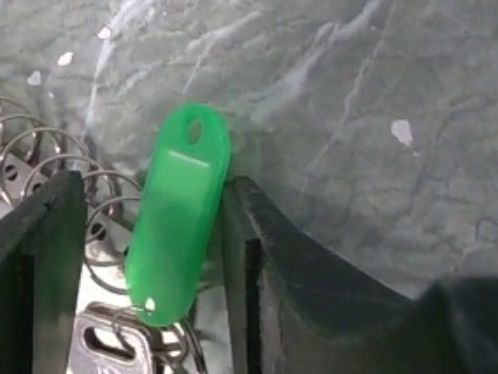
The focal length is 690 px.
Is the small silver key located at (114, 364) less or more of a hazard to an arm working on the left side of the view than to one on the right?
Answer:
More.
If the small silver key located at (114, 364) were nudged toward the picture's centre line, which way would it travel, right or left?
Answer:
Right.
